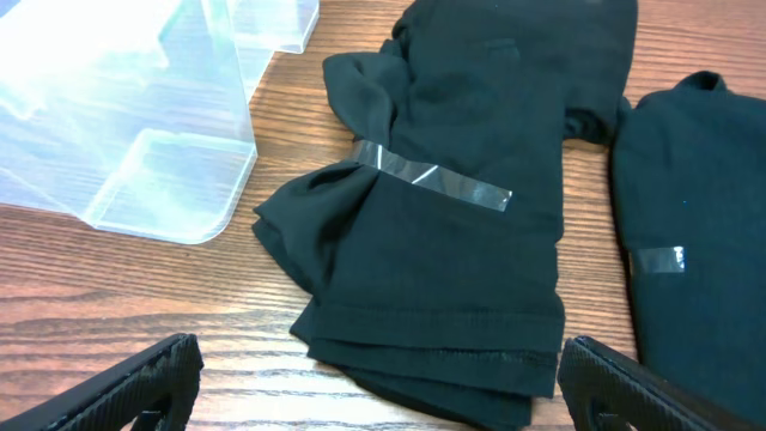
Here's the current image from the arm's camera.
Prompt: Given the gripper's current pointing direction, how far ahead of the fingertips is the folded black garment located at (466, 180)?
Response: About 135 millimeters along the axis.

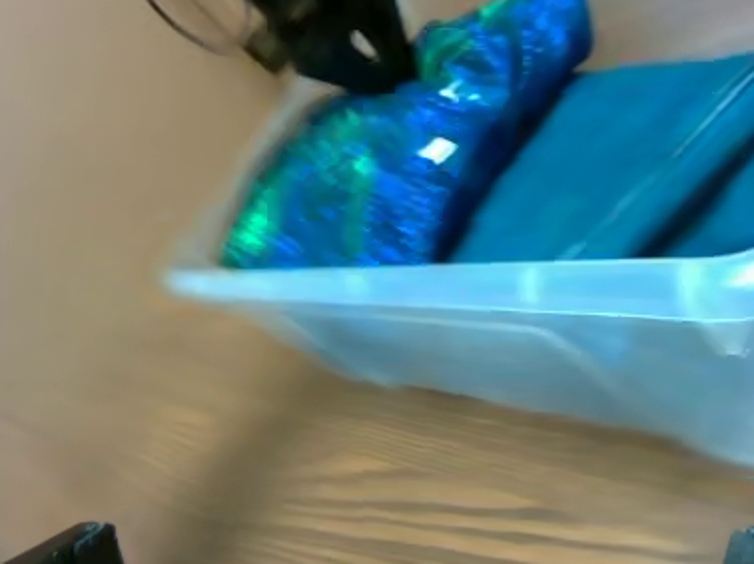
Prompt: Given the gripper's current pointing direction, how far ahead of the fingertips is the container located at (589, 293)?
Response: About 64 millimeters along the axis.

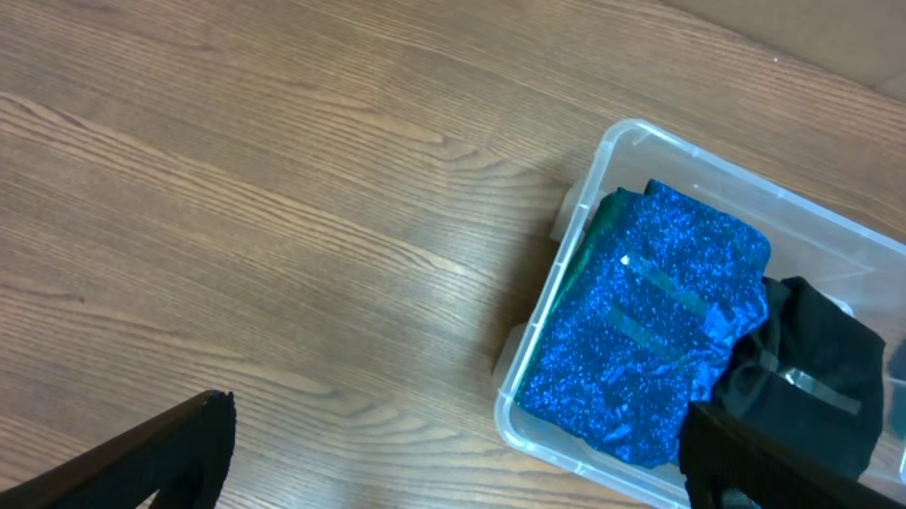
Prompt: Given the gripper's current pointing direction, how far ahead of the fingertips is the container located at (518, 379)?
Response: About 198 millimeters along the axis.

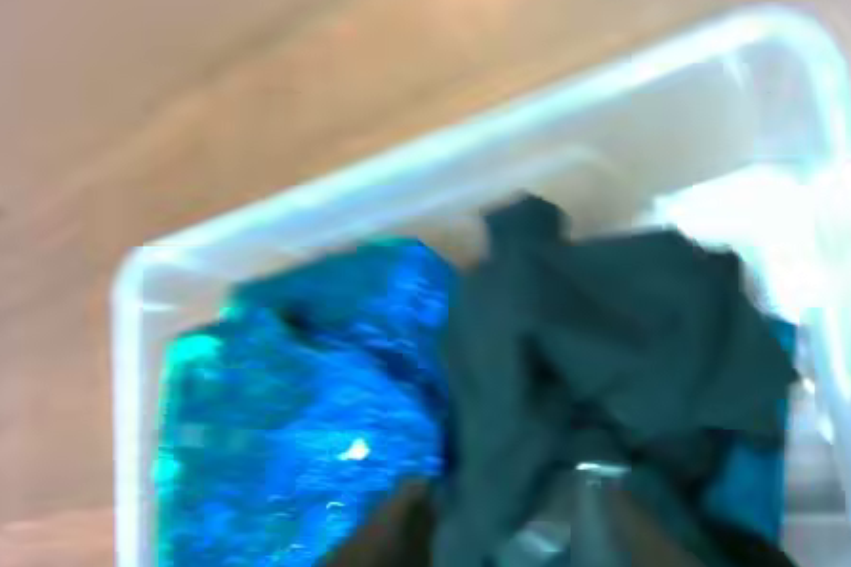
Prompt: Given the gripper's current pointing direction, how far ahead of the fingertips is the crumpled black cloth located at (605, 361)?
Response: About 127 millimeters along the axis.

